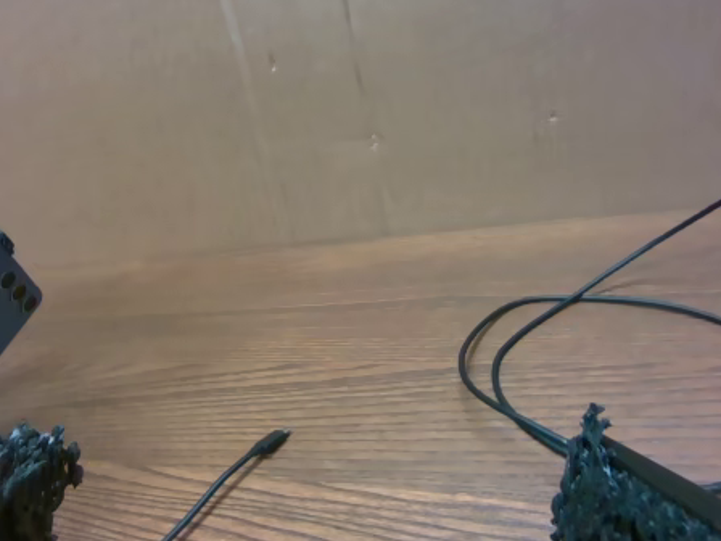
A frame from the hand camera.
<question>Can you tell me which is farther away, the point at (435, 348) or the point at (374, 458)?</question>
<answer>point at (435, 348)</answer>
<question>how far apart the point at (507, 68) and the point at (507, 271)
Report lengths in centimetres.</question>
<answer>20.8</answer>
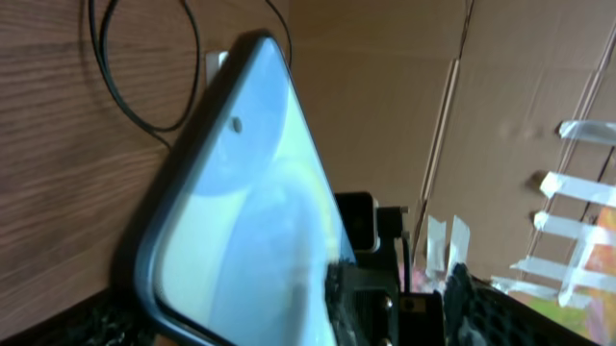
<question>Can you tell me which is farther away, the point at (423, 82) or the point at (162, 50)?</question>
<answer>point at (423, 82)</answer>
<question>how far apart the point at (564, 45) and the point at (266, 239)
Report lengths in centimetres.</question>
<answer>94.3</answer>
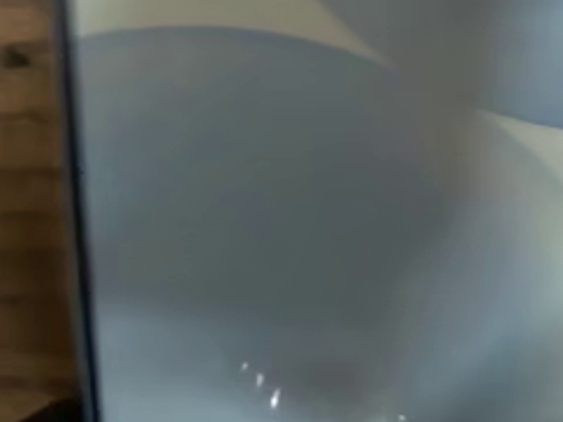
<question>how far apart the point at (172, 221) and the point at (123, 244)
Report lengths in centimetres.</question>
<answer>0.6</answer>
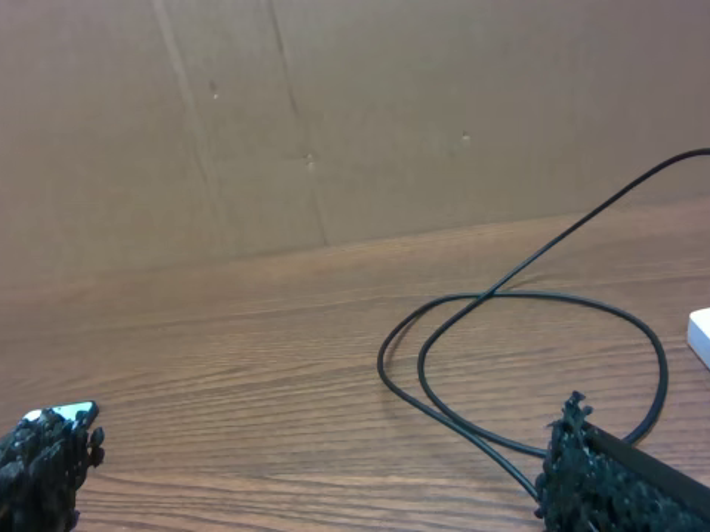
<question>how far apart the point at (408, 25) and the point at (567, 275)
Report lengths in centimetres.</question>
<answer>31.3</answer>
